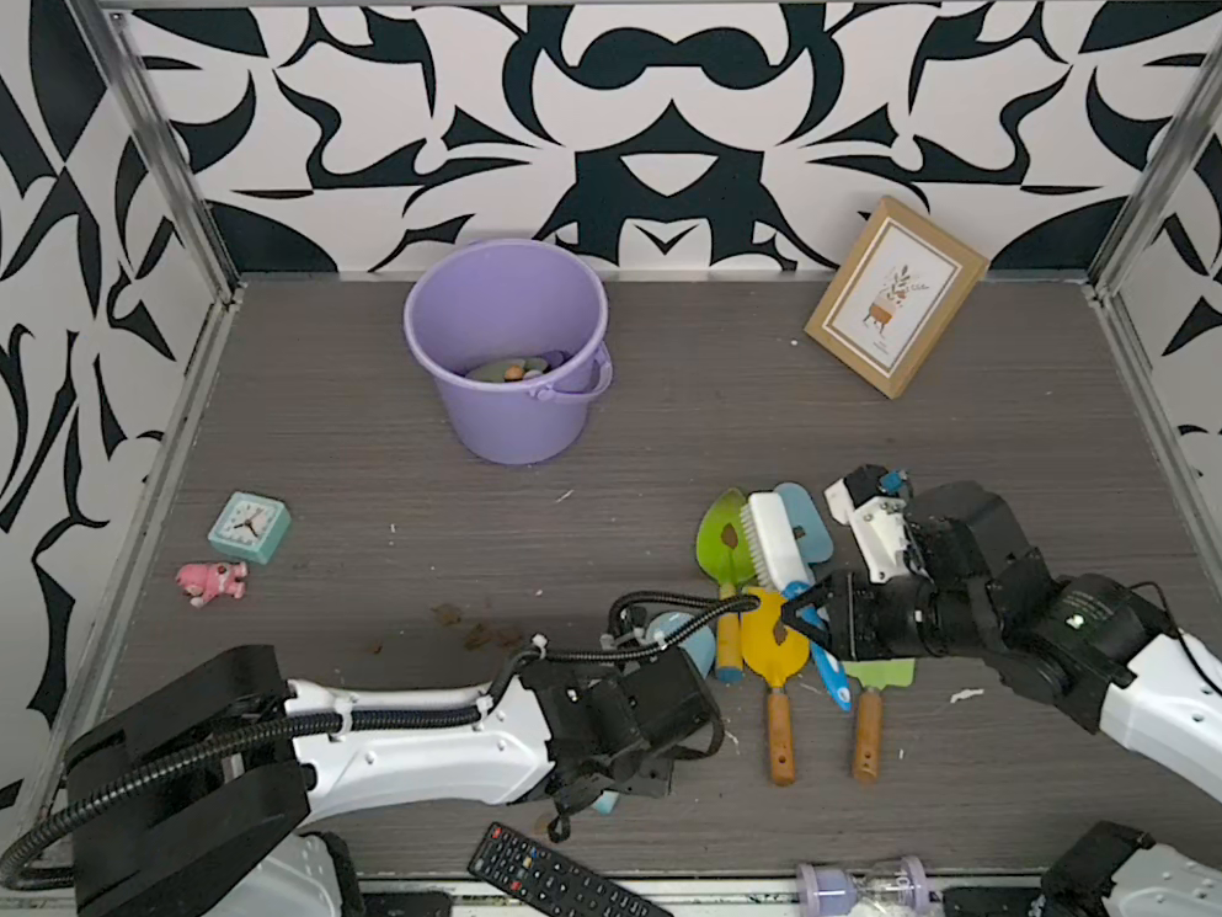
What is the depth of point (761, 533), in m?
0.804
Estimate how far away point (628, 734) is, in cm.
64.4
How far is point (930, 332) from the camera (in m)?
1.055
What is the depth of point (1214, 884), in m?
0.597
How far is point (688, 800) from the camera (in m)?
0.825
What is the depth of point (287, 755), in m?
0.462
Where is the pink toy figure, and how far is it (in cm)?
(199, 585), 93.1 cm
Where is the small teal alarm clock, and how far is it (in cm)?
(255, 528), 97.3 cm
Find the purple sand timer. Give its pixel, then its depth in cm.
(820, 890), 74.9 cm
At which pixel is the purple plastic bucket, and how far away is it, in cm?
(515, 348), 111.7 cm
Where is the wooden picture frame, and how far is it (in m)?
(896, 288), 1.092 m
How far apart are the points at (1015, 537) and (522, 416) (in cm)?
57.6
